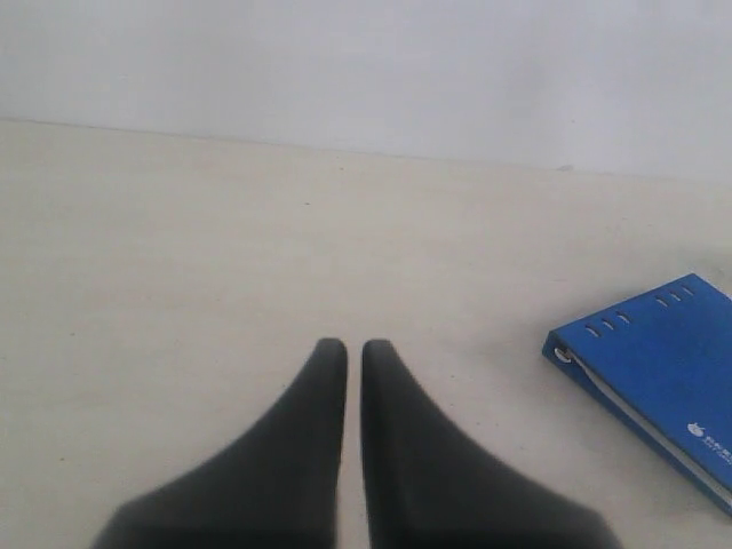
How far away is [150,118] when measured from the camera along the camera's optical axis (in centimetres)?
62.2

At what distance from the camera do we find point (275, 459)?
0.070m

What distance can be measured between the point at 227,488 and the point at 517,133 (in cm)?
66.2

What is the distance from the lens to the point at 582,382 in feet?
1.300

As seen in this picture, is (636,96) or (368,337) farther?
(636,96)

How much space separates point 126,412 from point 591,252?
0.433 metres

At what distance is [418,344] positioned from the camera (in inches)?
16.10

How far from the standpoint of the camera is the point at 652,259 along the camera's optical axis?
555 mm

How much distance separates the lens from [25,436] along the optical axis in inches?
12.05

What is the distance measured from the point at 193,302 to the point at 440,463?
0.368 meters

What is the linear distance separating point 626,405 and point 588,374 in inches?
1.19

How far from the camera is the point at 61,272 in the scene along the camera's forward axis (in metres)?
0.422

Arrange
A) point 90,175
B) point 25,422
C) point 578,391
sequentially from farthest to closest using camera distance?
point 90,175, point 578,391, point 25,422

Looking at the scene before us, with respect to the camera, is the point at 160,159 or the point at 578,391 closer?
the point at 578,391

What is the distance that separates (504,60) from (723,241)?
0.302 meters

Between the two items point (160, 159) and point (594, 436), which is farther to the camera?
point (160, 159)

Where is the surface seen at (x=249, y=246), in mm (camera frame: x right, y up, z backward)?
(-98, 2, -483)

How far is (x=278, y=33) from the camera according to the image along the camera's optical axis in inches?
22.71

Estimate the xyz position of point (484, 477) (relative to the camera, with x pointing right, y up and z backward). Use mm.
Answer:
(14, -27, -67)

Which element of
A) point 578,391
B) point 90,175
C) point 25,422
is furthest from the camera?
point 90,175

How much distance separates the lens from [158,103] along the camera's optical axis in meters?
0.612

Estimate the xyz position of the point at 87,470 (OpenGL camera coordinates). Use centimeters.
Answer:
(-14.3, -11.4, -29.4)

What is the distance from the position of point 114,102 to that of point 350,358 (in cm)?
59.4
